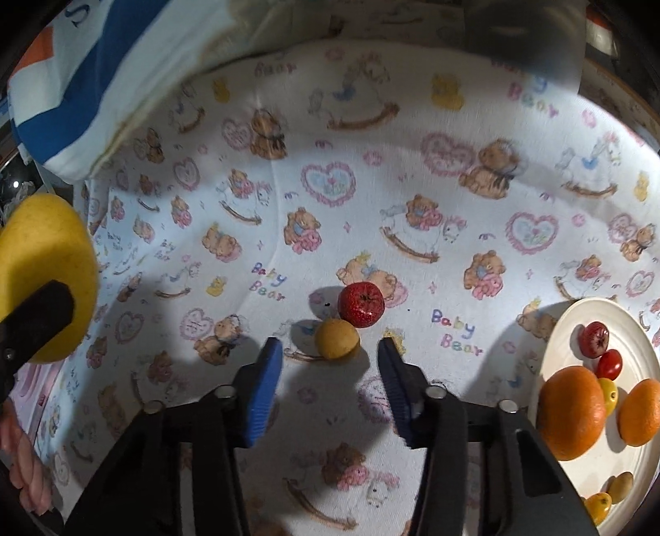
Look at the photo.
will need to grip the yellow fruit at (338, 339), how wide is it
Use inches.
0.9 inches
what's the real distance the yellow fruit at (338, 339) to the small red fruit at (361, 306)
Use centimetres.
2.3 centimetres
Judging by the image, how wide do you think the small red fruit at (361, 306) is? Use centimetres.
2.6 centimetres
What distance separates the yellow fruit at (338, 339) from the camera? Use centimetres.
12.4 centimetres
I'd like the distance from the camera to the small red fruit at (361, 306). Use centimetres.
13.4 centimetres
